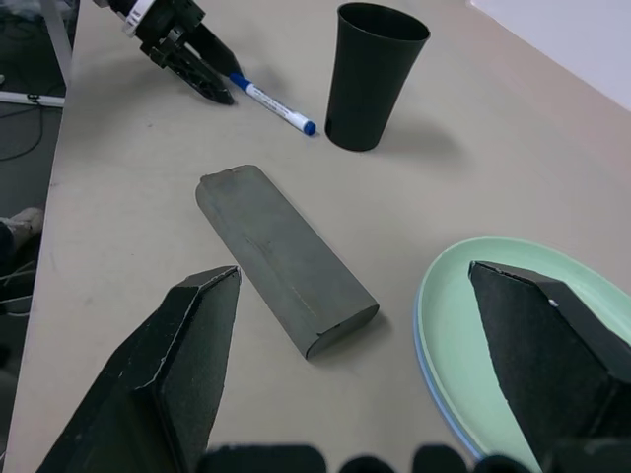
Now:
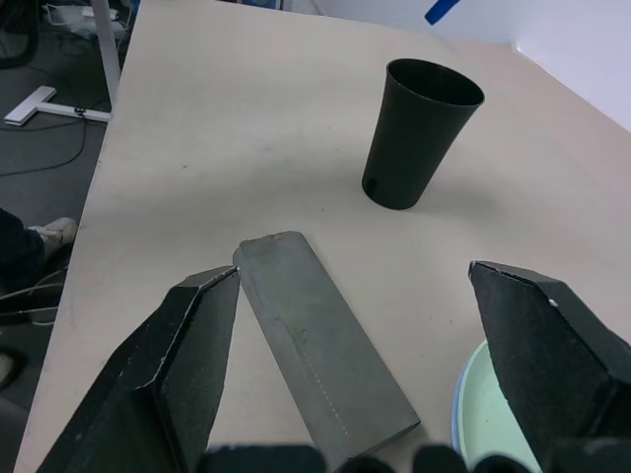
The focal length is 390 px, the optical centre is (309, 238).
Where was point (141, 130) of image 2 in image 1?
[101, 93]
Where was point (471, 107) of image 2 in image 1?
[419, 43]
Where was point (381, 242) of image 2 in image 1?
[345, 183]
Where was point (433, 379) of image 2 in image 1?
[399, 296]
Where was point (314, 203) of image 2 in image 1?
[278, 151]
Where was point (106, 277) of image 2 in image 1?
[81, 228]
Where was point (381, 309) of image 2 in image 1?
[348, 240]
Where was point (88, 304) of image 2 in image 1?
[66, 253]
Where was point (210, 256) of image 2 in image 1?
[181, 204]
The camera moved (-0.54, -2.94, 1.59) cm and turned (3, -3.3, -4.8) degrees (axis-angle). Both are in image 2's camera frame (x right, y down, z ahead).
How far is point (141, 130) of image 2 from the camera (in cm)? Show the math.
Match in image 1: (101, 93)
Lens distortion: small
Corrected for the turn = (101, 93) rotated by (-3, 3.3, 4.8) degrees = (144, 104)
Shift in y = 104 - 130 = -26 px
Pixels from centre = 104 - 238 = -134 px
Depth = (focal length * move down - pixels from centre * move ahead) / shift = (390 * (-2.94) - (-134) * 1.59) / (-26) = (-1146.6 - (-213.06)) / (-26) = -933.54 / (-26) = 35.9 cm
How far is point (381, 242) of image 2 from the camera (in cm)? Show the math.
Match in image 1: (345, 183)
Lens distortion: small
Corrected for the turn = (345, 183) rotated by (-3, 3.3, 4.8) degrees = (371, 207)
Shift in y = 207 - 242 = -35 px
Pixels from centre = 207 - 238 = -31 px
Depth = (focal length * move down - pixels from centre * move ahead) / shift = (390 * (-2.94) - (-31) * 1.59) / (-35) = (-1146.6 - (-49.29)) / (-35) = -1097.31 / (-35) = 31.4 cm
